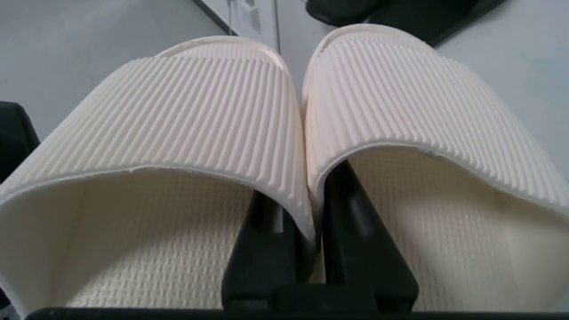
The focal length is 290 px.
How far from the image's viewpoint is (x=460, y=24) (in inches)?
14.39

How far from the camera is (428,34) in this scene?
362mm

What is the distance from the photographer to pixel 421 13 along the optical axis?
1.233ft

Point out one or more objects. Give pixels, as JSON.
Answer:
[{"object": "white slippers", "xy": [214, 116]}]

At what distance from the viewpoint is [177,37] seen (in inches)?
55.13

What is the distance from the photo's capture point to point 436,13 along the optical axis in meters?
0.370
